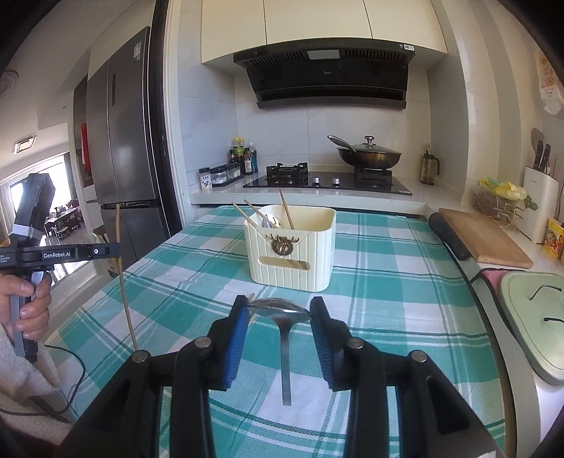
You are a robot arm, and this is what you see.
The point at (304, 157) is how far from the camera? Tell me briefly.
Estimated at 1284 millimeters.

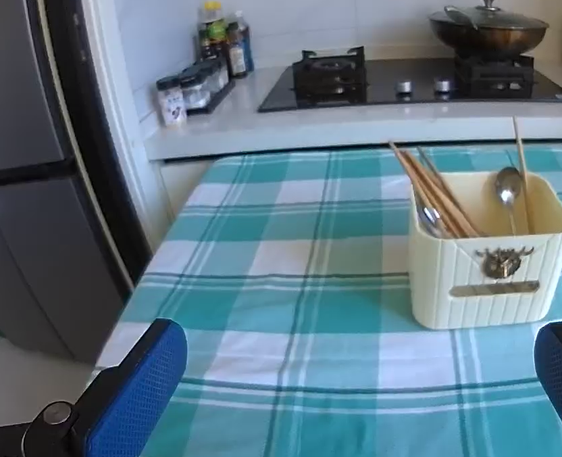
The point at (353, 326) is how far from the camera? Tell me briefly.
Estimated at 450 millimeters.

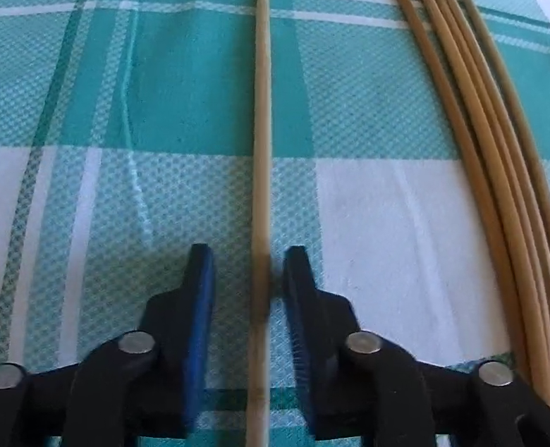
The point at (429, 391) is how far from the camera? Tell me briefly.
Estimated at 78 millimeters.

